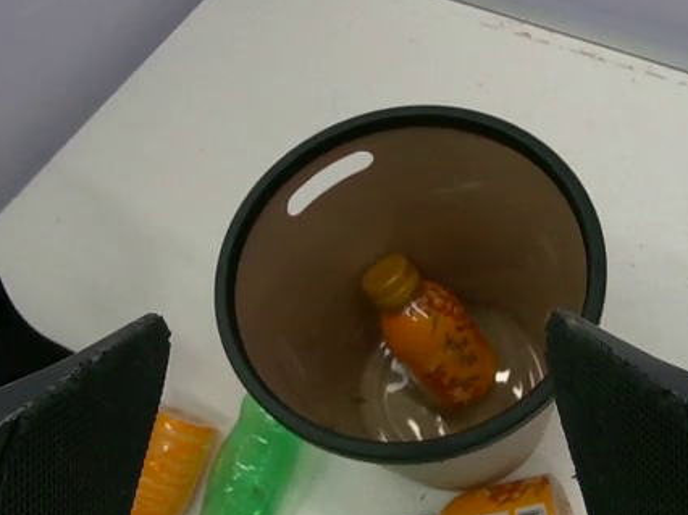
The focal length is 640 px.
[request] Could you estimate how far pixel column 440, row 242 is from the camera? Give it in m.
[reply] Depth: 0.447 m.
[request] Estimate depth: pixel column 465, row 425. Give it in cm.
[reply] Pixel column 465, row 425 sits about 50.1 cm away.
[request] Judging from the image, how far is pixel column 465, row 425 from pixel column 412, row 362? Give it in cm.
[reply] I'd say 8.1 cm.
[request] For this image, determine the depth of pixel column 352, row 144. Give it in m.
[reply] 0.370 m, roughly.
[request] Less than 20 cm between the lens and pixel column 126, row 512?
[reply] yes
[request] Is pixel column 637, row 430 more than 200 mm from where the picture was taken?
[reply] no
